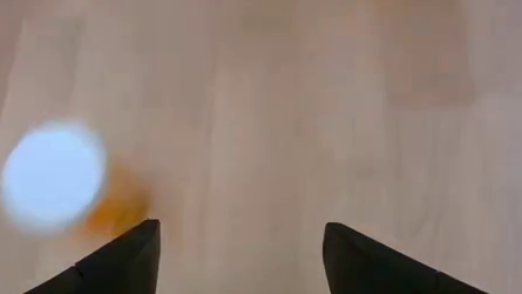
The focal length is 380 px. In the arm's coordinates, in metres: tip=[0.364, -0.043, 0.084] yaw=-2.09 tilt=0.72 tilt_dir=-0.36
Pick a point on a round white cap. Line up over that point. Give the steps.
Round white cap: at (55, 165)
Going straight down, the gripper lands at: (254, 275)
Gap right in the image ≈ -0.076 m
Gap up in the image ≈ 0.037 m
Image right, in the arm's axes = (cos(yaw), sin(yaw)) = (cos(-2.09), sin(-2.09)) = (-0.496, -0.868)
Image up, in the arm's axes = (-sin(yaw), cos(yaw)) = (0.868, -0.496)
Move = gap right × image right + gap up × image up = -0.076 × (-0.496, -0.868) + 0.037 × (0.868, -0.496) = (0.070, 0.048) m
New position = tip + move = (0.364, -0.043) + (0.070, 0.048) = (0.434, 0.005) m
Distance to move = √(0.070² + 0.048²) = 0.085 m
Lined up before moving (within 0.02 m)? 0.085 ≥ 0.02, so no
